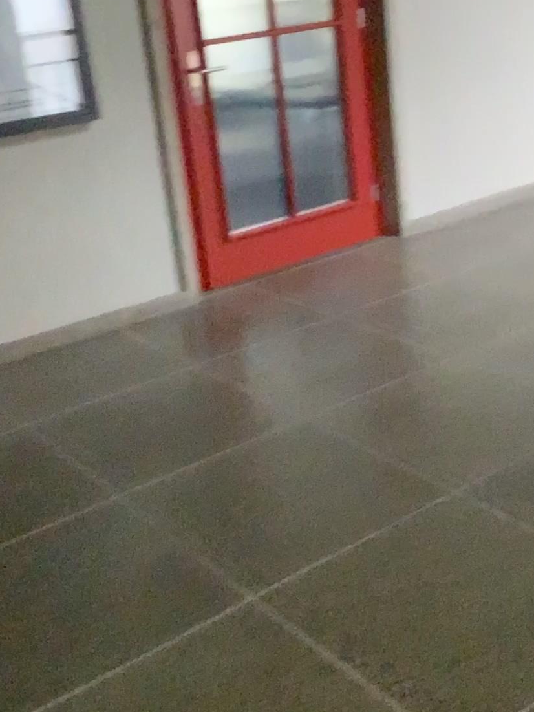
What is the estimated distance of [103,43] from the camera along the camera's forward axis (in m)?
4.17

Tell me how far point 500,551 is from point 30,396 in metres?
1.94

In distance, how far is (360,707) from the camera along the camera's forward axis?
2.13m

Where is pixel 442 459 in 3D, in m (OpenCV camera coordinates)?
(0.52, 0.31, 3.06)

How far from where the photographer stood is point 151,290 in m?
4.60

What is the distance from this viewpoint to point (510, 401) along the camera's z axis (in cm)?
337

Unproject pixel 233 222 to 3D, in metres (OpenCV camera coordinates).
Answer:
(-0.16, -0.63, 4.88)

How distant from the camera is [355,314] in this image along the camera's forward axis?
4.28 metres

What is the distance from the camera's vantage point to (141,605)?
2.53 m

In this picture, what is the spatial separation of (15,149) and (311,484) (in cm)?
193

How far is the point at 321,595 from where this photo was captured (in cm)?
249

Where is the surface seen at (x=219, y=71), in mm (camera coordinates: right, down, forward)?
(-217, -1284, 4610)

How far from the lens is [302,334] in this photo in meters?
4.14

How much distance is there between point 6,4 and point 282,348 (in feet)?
5.51

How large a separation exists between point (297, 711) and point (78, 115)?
2.78 metres

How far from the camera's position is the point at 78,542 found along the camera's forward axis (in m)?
2.84
